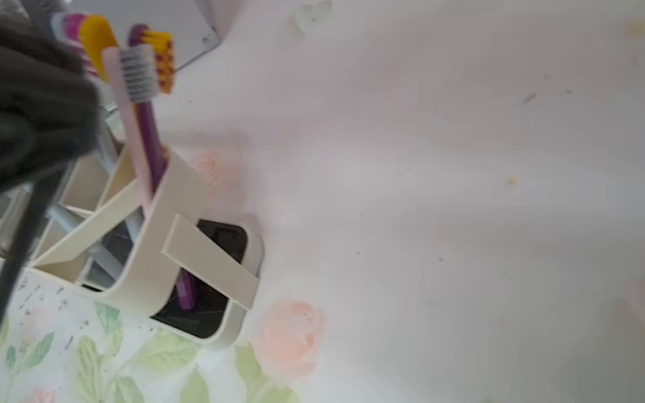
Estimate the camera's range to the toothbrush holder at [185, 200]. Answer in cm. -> 19.7 cm
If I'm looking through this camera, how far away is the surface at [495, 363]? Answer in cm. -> 22.3 cm
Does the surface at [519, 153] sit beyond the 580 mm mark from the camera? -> No
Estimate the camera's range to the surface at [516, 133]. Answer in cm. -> 27.3 cm
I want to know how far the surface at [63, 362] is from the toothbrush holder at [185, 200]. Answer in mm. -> 210 mm
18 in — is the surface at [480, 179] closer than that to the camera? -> Yes
